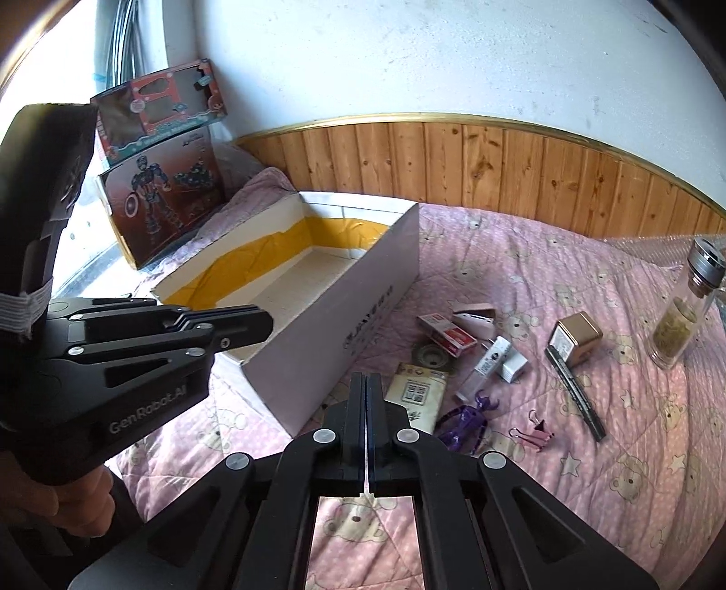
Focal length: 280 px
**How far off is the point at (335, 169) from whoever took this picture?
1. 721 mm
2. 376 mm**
1

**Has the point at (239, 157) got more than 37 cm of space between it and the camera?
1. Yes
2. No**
1

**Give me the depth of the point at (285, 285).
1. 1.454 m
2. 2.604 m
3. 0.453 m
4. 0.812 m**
3

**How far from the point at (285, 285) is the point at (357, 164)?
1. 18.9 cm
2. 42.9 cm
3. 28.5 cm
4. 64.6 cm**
2

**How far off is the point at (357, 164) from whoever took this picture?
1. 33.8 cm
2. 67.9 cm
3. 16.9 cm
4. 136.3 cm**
2

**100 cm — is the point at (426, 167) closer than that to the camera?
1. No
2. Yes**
2

